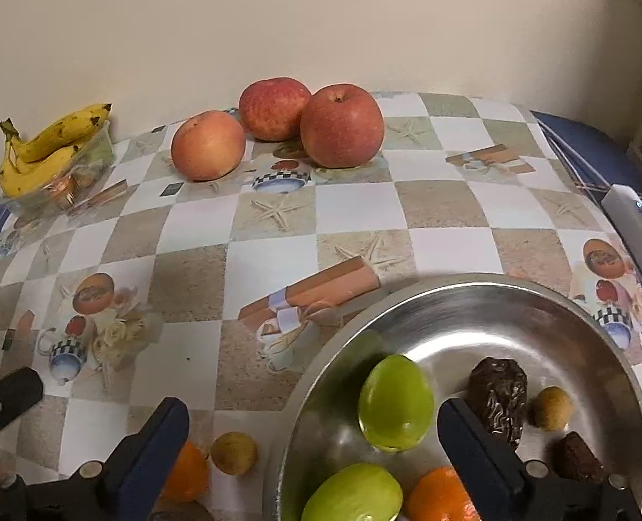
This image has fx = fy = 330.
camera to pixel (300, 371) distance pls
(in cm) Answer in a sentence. From the lens, pixel (300, 371) is about 18.7 centimetres away.
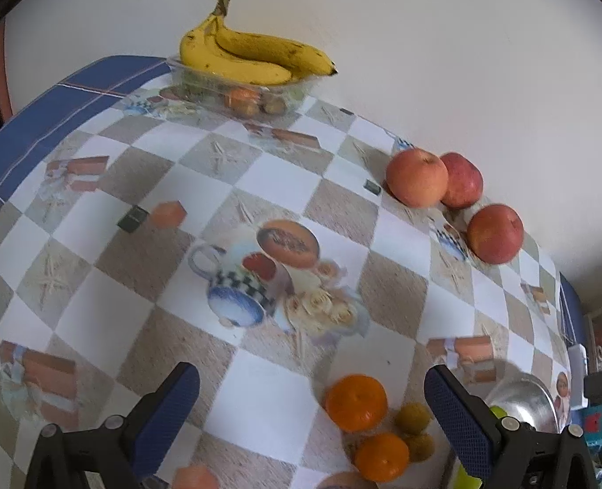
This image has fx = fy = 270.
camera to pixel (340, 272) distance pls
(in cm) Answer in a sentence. From the lens, pixel (340, 272) is about 21.9 centimetres away.
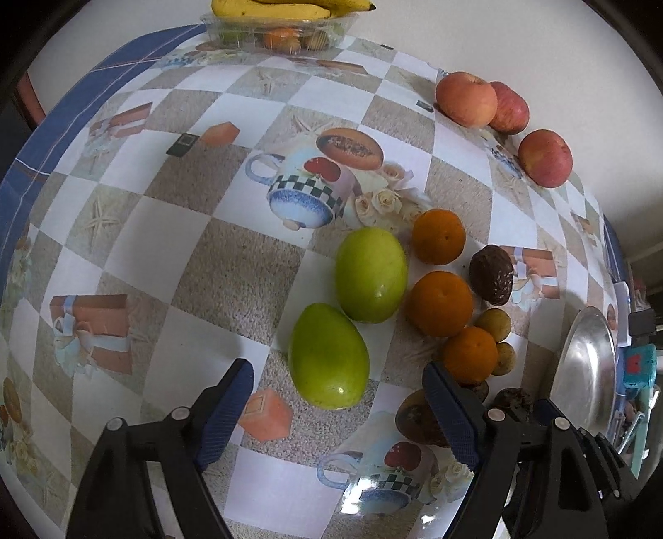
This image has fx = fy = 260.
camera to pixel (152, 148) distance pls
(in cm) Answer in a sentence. From the lens, pixel (152, 148) is about 14.4 centimetres away.
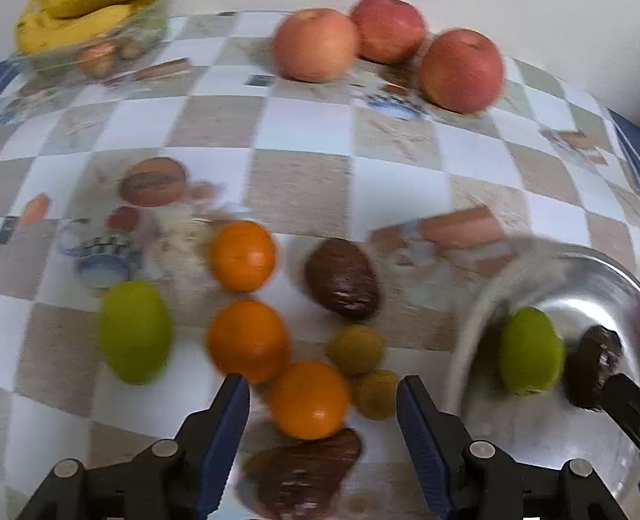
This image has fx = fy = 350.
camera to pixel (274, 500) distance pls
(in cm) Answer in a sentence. From the lens, pixel (274, 500) is about 11.8 centimetres away.
